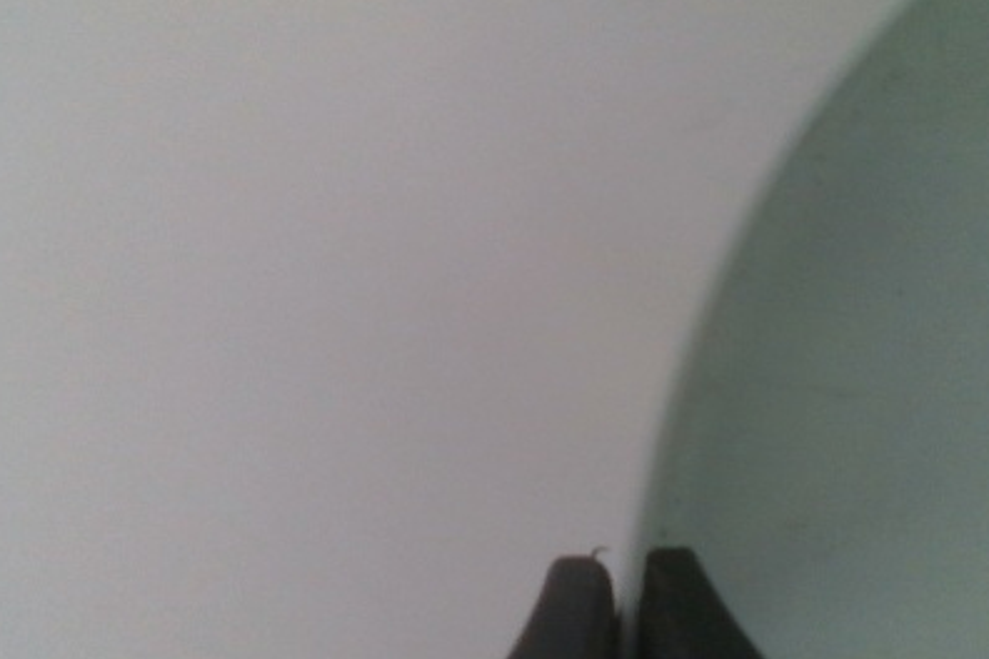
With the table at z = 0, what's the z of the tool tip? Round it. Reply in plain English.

The drop is 13 cm.

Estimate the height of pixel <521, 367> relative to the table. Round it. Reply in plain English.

Its height is 0 cm.

